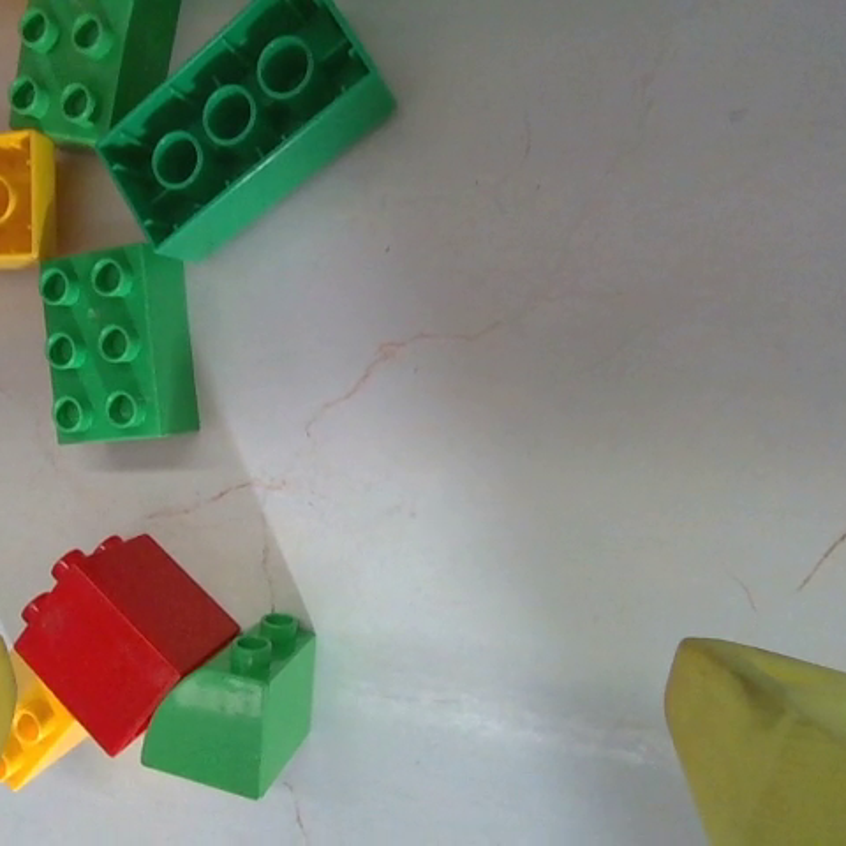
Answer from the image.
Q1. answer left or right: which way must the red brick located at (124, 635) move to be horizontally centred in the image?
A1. right

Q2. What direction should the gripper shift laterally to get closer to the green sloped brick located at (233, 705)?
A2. left

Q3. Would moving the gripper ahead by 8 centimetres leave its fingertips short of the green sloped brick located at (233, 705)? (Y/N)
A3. N

